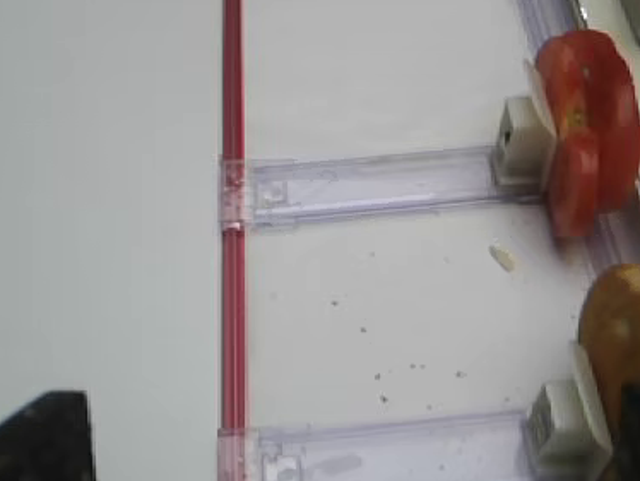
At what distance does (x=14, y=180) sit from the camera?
0.42m

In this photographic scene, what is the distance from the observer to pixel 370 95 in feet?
1.43

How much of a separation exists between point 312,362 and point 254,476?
0.176 ft

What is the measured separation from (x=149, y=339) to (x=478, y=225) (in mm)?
157

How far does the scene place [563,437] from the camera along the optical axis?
29.0cm

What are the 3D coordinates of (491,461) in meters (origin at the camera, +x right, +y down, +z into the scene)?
(0.067, 0.086, 0.325)

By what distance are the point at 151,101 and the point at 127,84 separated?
1.9cm

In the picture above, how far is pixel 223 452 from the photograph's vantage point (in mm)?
335

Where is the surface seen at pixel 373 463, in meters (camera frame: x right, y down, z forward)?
(0.021, 0.088, 0.329)

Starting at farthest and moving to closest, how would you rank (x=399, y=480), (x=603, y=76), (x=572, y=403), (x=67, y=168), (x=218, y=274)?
(x=67, y=168), (x=218, y=274), (x=603, y=76), (x=399, y=480), (x=572, y=403)

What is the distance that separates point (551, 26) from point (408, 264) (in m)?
0.17

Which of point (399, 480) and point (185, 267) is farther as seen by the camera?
point (185, 267)

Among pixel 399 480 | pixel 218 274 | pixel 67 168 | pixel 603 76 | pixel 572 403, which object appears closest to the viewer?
pixel 572 403

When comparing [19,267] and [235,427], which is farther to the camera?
[19,267]

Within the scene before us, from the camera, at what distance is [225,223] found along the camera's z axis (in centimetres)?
39.8

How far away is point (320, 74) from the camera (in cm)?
44.8

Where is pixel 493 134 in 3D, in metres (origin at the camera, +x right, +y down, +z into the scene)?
(0.087, -0.053, 0.416)

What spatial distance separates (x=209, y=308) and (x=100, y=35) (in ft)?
0.63

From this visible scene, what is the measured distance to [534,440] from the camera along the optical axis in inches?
12.40

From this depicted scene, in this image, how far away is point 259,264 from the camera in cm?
38.4

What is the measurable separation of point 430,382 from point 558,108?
0.423 ft

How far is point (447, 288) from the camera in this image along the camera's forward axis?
370 mm

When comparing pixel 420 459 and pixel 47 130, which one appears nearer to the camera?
pixel 420 459
